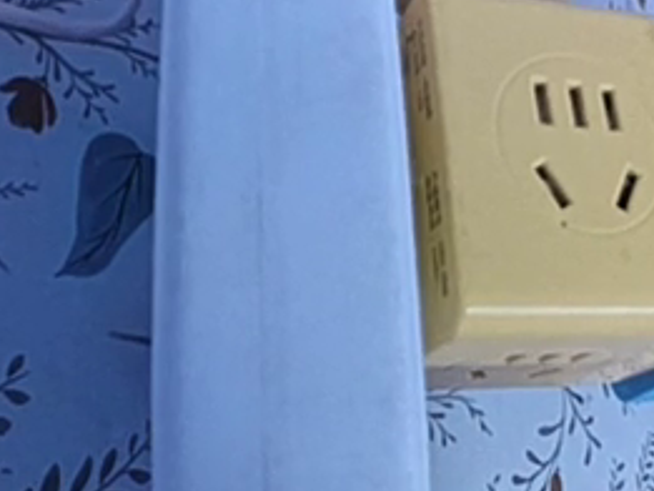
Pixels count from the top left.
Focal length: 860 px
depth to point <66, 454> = 142 mm
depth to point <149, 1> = 181 mm
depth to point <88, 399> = 148 mm
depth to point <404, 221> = 95 mm
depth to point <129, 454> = 151 mm
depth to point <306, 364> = 88 mm
